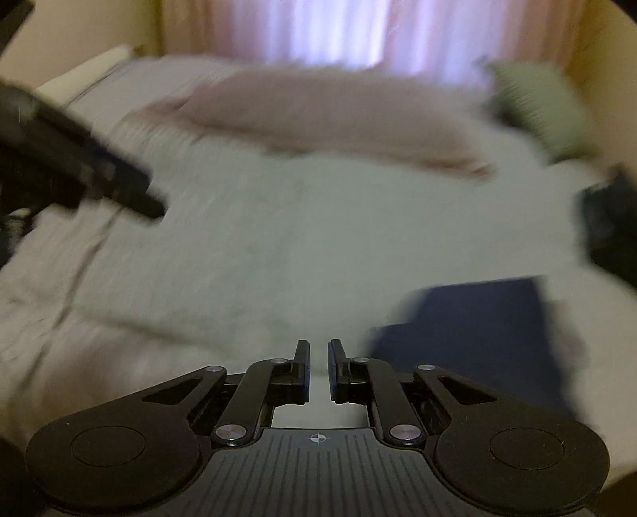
In three-dimensional space, how far apart are the spot at pixel 256,136 and the spot at pixel 316,329 (meters)? Round it. Tell me briefly.
0.34 metres or so.
Estimate the distance from the camera to the spot at pixel 256,136. Use meters. Round it. Tell me briefly.
It's 0.44 metres away.
Is it more than 0.1 metres from the camera to the spot at pixel 170,351? Answer yes or no.
Yes
Does the spot at pixel 316,329 lie beyond 0.21 metres of the camera? Answer yes or no.
Yes
In this image, is the spot at pixel 143,409 over 0.046 metres away from the camera? Answer yes or no.
Yes
